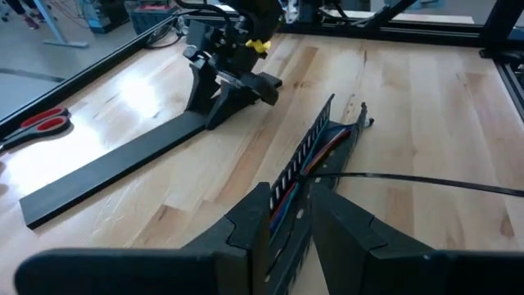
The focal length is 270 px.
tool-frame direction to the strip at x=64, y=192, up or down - Down.
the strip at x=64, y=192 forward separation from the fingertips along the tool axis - 18.7 centimeters.
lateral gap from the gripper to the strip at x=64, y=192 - Left by 25.5 centimeters.
